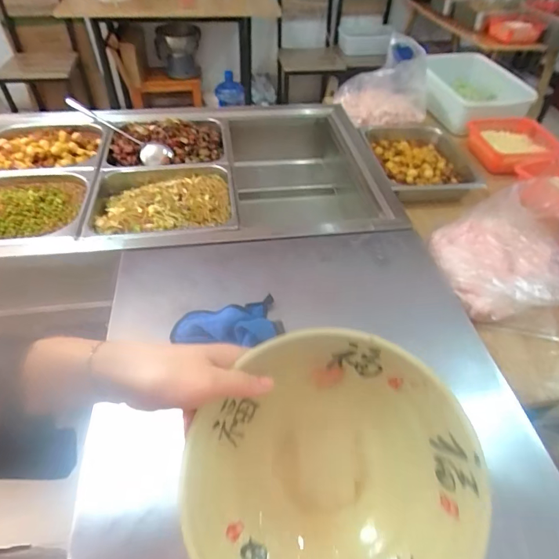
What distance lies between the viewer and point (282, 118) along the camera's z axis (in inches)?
46.71

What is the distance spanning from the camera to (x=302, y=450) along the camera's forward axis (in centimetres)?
36.1

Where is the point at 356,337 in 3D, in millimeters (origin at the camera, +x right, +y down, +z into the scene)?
(62, 46, 314)

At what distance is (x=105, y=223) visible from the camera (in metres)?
0.852

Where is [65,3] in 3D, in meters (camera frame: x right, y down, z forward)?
(-1.110, -1.435, 2.034)

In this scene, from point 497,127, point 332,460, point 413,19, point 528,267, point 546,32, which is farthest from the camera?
point 413,19

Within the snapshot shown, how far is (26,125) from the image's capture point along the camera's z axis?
107.8cm

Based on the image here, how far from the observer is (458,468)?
0.303 m

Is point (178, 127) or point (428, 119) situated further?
point (428, 119)

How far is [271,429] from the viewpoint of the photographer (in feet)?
1.176

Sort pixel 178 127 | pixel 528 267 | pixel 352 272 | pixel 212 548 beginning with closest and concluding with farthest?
pixel 212 548, pixel 528 267, pixel 352 272, pixel 178 127

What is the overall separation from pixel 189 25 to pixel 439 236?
2.196 m

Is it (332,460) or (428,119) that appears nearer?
(332,460)

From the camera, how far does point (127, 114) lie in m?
1.151

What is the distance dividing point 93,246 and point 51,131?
1.651ft

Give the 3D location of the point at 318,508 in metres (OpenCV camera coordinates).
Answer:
(0.034, 0.203, 0.347)

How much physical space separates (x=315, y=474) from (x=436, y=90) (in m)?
1.199

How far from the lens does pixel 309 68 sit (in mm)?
2368

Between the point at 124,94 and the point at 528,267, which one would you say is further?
the point at 124,94

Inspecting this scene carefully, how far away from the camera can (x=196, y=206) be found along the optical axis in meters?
0.888

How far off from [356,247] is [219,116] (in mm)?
669

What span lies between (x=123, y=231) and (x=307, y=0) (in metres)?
2.188

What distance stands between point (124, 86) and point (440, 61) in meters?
1.970
